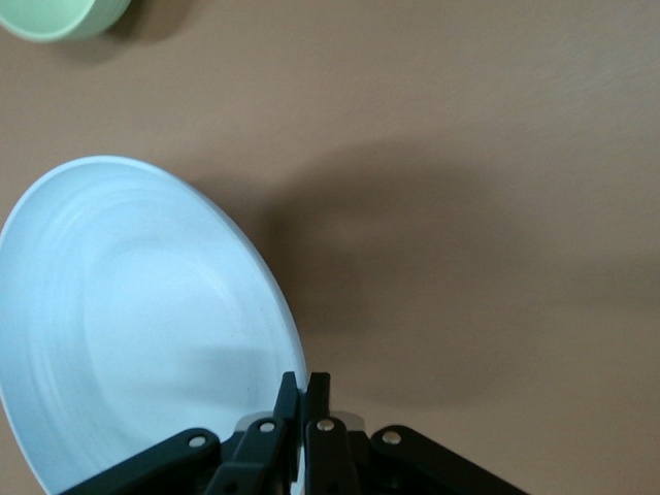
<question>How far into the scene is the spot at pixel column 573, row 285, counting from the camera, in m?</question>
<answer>Estimated at 0.253 meters.</answer>
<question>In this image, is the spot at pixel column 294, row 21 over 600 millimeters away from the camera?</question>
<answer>No</answer>
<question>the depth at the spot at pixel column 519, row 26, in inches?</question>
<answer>9.0 inches from the camera.</answer>
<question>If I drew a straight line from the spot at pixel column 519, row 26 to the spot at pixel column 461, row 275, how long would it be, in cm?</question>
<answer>Just about 15.5 centimeters.</answer>
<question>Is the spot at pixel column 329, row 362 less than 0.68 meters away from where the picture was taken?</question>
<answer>Yes</answer>
